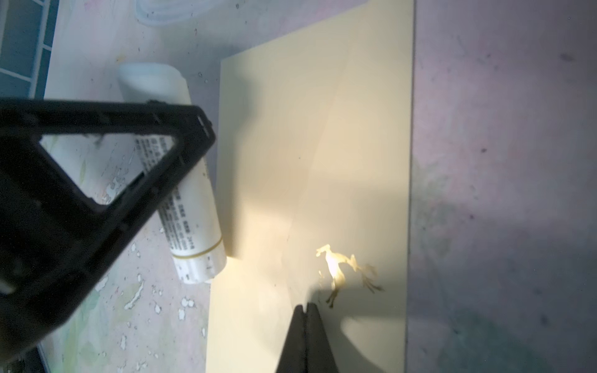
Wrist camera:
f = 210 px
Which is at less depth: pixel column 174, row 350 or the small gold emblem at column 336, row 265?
The small gold emblem at column 336, row 265.
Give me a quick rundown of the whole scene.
A flat cream paper item and a white tube with printed text sit on a pale, stained and scuffed surface. Dark gripper parts come in from the left and bottom edges. Part of a clear round item shows at the top, and something blue-grey with lines is in the top left corner.
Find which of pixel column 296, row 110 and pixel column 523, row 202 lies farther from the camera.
Pixel column 296, row 110.
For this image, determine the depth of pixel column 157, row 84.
Approx. 8.1 centimeters.
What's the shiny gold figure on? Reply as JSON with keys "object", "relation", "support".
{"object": "shiny gold figure", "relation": "on", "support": "cream paper item"}
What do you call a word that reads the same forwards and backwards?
A palindrome
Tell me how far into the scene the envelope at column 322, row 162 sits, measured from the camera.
Approx. 10.1 centimeters.
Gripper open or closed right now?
Looks open
